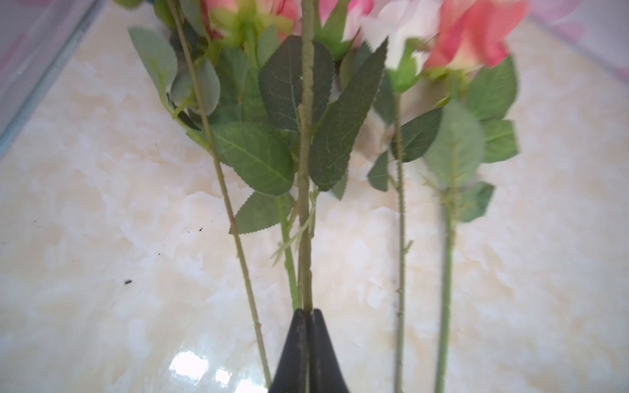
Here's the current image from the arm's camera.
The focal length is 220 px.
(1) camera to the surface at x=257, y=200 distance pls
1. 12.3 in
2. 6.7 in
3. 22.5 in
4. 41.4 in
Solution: 2
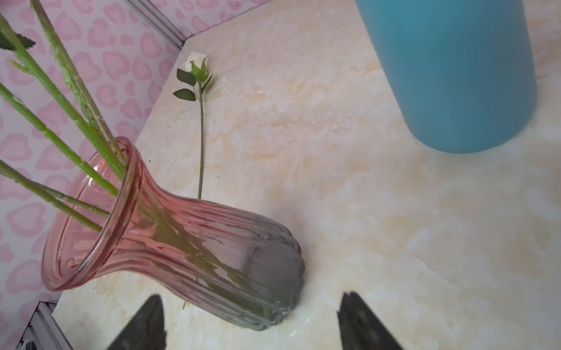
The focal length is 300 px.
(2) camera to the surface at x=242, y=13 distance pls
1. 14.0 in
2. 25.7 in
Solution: 2
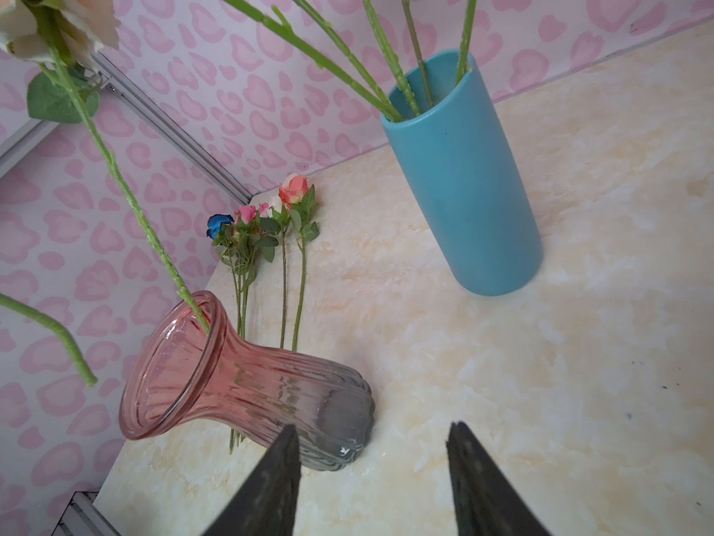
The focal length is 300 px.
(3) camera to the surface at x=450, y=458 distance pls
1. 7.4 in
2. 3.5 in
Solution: 2
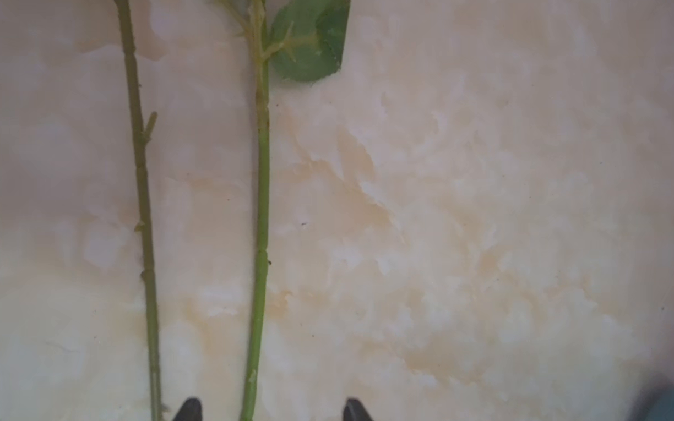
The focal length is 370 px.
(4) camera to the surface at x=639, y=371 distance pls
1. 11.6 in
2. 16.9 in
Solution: 1
